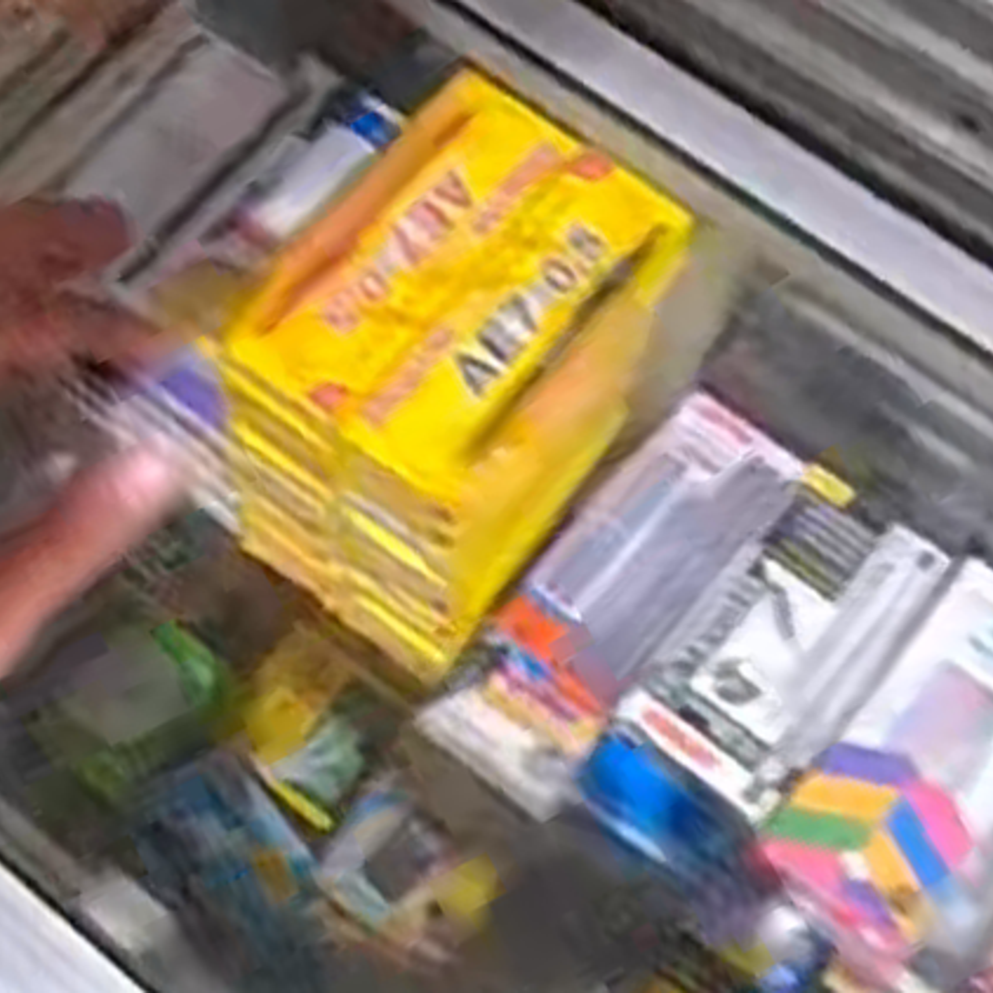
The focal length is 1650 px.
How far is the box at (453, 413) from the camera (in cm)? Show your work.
Edge pixels: (592, 148), (276, 572)
Real size ≈ 21.6 cm
Apparent size = √((592 - 276)² + (572 - 148)²) = 529 px
Depth = focal length · real size / apparent size = 1650 · 21.6 / 529 = 67.4 cm
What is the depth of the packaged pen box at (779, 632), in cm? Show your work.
Edge pixels: (904, 527), (709, 789)
Real size ≈ 12.9 cm
Apparent size = √((904 - 709)² + (789 - 527)²) = 327 px
Depth = focal length · real size / apparent size = 1650 · 12.9 / 327 = 65.1 cm
